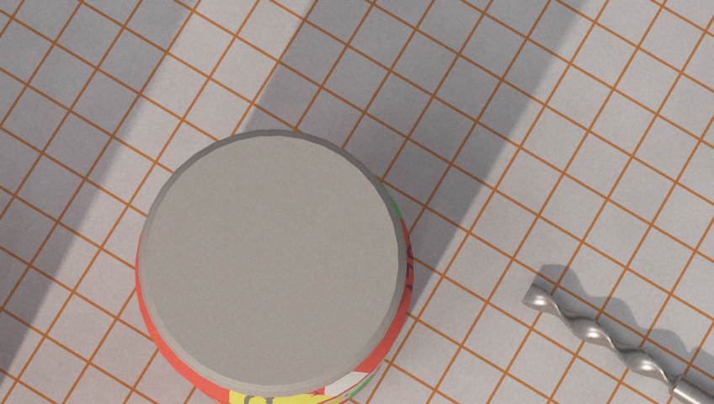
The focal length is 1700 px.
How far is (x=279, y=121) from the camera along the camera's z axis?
49.1cm

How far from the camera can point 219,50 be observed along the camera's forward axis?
494 mm

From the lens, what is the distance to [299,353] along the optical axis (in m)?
0.378

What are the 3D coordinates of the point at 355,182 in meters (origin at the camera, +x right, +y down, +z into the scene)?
(0.000, -0.004, 0.385)

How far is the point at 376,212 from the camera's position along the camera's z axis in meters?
0.384

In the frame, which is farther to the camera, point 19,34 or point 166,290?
point 19,34

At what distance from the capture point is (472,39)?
1.627 feet

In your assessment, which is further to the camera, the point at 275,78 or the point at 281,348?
the point at 275,78

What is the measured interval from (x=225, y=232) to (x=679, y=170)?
0.165 meters

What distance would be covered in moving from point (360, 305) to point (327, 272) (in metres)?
0.011

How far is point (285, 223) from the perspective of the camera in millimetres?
383

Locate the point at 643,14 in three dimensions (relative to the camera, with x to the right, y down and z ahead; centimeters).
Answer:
(8.4, -5.5, 49.8)

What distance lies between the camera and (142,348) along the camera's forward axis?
1.572ft

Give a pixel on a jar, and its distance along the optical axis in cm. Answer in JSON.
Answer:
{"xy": [274, 270], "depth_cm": 38.1}

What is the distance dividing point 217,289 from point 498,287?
0.126 meters

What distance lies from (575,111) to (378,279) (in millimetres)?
134

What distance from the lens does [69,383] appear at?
477 mm

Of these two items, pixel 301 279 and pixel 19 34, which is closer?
pixel 301 279
